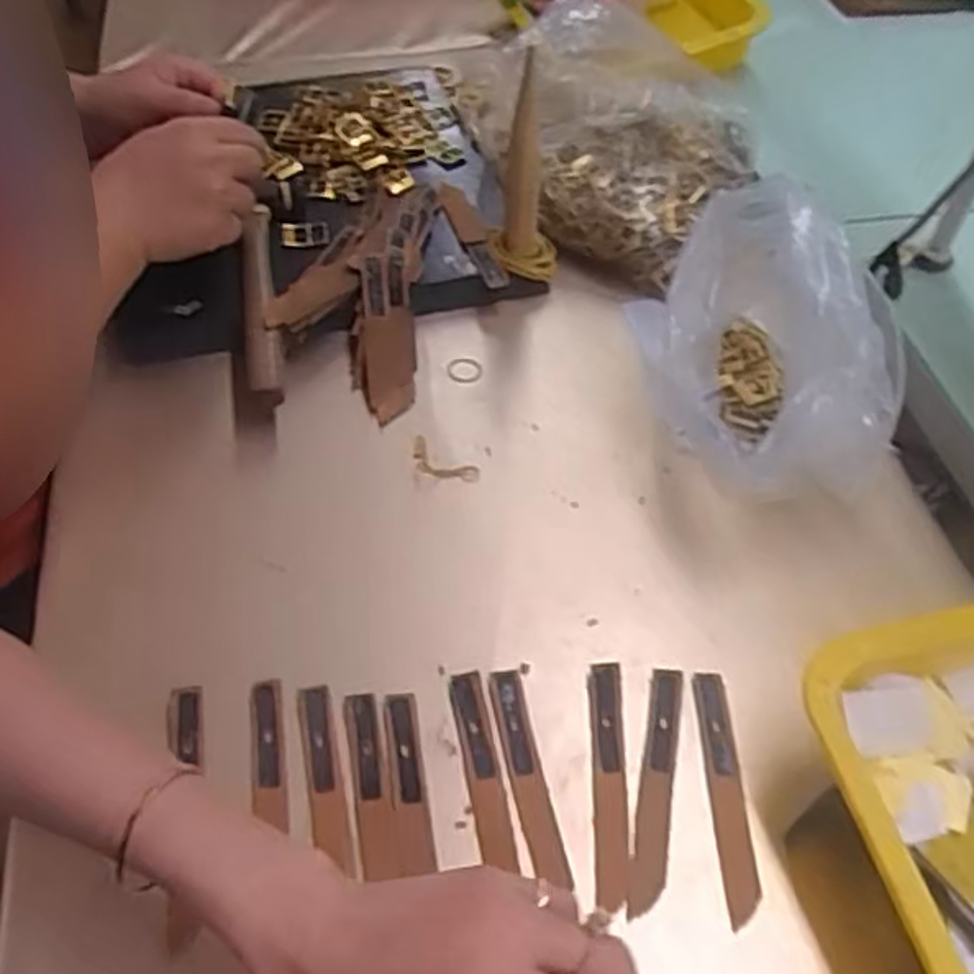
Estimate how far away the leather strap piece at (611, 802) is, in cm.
46.0
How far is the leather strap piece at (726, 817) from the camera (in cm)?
46.0
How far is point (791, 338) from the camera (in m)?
0.512
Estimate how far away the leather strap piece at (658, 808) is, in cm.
45.9
